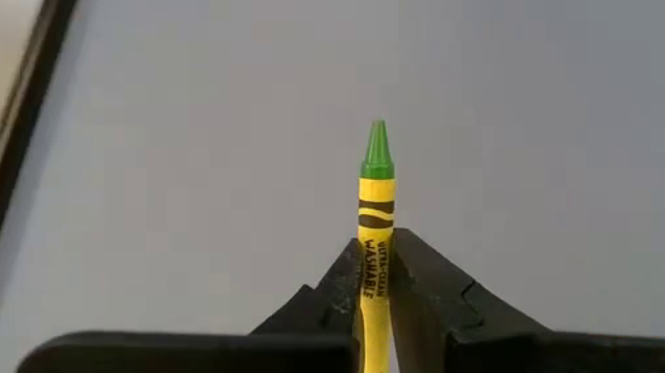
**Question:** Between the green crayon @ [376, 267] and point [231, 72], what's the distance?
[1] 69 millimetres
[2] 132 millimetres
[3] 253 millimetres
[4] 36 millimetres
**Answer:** 3

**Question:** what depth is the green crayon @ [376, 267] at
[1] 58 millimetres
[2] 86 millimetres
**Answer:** 2

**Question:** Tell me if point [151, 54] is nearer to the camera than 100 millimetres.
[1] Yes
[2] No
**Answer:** 2

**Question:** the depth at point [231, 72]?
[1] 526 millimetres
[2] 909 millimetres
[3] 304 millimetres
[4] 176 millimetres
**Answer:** 3

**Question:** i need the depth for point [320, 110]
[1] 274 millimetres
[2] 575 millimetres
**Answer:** 1

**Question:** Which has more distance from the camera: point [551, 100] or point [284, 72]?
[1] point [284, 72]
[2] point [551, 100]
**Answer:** 1

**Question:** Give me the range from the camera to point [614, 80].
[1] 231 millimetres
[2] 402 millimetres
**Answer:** 1

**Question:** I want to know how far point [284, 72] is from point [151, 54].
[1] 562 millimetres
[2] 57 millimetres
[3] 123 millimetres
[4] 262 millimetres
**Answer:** 3

